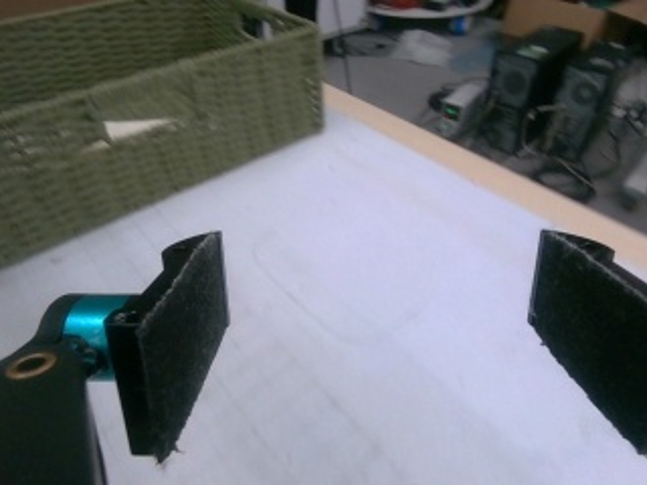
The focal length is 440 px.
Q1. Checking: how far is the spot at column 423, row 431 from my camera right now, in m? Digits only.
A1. 0.261

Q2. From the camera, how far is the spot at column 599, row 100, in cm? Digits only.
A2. 142.0

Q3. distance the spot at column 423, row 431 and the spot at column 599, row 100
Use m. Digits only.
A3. 1.552

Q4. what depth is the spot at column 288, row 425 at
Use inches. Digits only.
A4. 10.5

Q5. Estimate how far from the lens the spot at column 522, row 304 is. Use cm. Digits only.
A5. 32.9

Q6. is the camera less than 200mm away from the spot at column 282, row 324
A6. no

